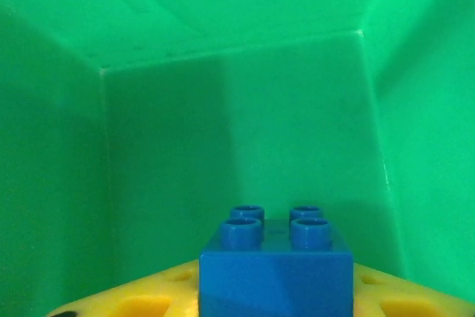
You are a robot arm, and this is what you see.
- Tell me how far the end effector's fingertips are from the blue lego at (275, 284). In cm, please.
- The gap is 2.6 centimetres.
